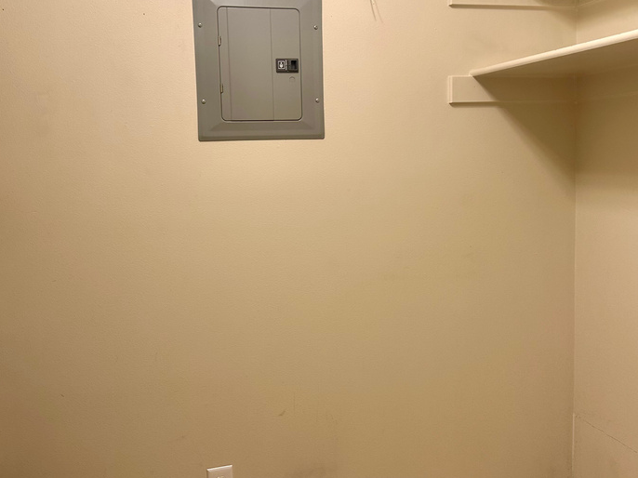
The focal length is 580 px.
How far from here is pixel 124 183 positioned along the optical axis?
1.73 m

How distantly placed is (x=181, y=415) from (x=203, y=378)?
132 mm

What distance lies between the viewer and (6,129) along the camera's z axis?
1637mm

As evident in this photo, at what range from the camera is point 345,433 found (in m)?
1.97

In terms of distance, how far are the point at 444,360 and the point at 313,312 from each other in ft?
1.62

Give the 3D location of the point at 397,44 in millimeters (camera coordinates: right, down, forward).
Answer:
(256, -638, 1868)

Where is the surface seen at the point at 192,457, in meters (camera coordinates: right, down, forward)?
(-0.40, 0.69, 1.86)

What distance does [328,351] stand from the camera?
1929 mm

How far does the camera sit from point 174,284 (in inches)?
70.9

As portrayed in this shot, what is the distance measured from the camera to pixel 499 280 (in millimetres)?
2038

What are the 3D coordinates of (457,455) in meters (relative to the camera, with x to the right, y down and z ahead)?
(0.48, 0.75, 2.06)

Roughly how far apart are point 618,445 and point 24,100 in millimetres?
2153

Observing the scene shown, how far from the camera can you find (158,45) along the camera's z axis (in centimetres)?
171

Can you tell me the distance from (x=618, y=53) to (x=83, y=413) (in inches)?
73.1

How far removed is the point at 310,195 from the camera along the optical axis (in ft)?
6.11

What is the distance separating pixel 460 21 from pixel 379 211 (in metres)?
0.69

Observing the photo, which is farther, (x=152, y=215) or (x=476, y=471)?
(x=476, y=471)

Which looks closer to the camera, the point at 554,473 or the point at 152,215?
the point at 152,215

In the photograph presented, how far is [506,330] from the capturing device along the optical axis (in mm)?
2061

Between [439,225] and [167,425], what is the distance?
1.10 m
